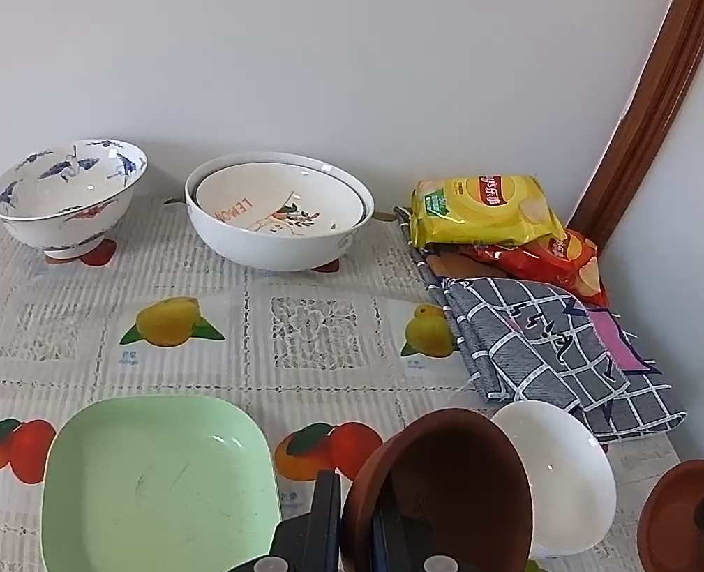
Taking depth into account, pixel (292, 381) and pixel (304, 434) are 5cm apart.
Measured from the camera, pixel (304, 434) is 30cm away.
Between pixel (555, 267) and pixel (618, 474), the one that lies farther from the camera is pixel (555, 267).
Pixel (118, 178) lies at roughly 44cm from the camera.
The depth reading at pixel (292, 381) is 33cm.
